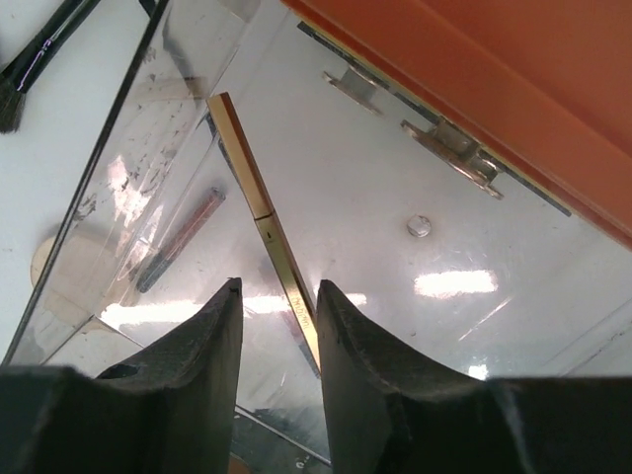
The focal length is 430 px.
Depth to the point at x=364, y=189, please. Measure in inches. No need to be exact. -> 11 in.
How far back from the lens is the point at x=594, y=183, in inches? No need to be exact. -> 3 in.
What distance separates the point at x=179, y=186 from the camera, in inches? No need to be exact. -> 12 in.
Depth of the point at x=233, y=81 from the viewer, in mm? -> 271 mm.
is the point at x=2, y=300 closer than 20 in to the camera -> Yes.
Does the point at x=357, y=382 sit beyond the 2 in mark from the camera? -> Yes.
